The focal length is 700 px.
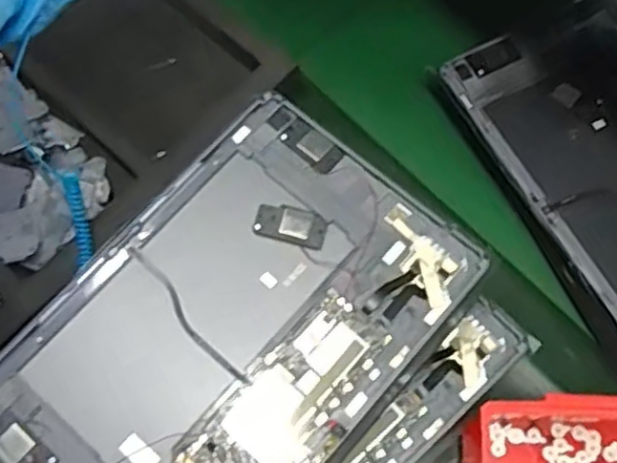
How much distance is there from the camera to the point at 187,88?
19.56 inches

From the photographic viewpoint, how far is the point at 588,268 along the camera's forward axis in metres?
0.457

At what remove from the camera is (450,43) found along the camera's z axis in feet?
1.719

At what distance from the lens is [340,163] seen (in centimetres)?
41.9

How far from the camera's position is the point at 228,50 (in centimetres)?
50.4

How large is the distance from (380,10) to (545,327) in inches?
10.27

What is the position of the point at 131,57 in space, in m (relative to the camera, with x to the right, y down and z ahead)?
(-0.129, -0.125, 0.510)

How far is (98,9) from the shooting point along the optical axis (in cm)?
53.5

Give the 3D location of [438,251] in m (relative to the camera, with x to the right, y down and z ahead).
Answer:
(0.072, 0.012, 0.400)

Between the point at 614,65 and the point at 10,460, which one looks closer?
the point at 10,460

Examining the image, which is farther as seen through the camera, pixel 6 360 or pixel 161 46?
pixel 161 46

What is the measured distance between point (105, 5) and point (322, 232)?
269 millimetres

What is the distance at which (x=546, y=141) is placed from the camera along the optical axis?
1.628 ft

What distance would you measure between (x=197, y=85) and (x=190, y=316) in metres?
0.186

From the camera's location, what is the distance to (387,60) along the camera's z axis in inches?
20.95

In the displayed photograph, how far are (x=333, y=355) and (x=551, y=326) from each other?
163 millimetres

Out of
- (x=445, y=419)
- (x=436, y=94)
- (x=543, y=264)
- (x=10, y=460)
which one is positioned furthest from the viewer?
(x=436, y=94)

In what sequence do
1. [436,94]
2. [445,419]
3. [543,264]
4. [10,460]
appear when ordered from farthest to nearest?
[436,94]
[543,264]
[445,419]
[10,460]

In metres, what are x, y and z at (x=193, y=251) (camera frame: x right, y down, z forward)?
(-0.066, 0.012, 0.399)

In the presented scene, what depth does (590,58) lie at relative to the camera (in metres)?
0.520

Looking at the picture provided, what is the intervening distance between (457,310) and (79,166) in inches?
10.45

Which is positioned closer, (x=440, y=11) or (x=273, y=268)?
(x=273, y=268)

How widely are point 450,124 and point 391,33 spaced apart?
85 mm
